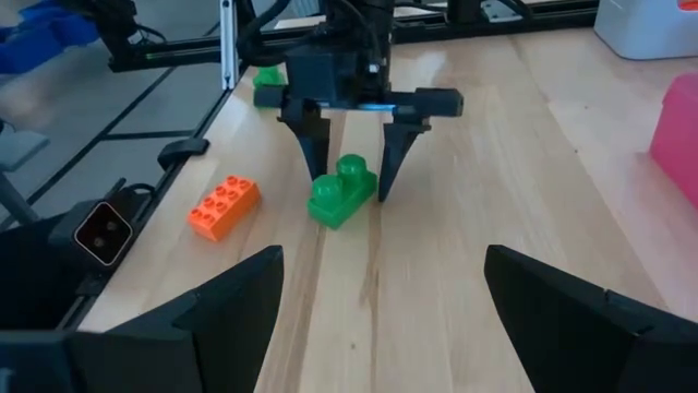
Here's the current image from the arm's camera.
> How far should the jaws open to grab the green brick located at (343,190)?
The width of the green brick located at (343,190) is 0.041 meters.
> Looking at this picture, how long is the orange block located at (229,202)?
The object referred to as the orange block located at (229,202) is roughly 0.064 meters long.
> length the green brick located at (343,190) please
The length of the green brick located at (343,190) is about 0.061 meters.
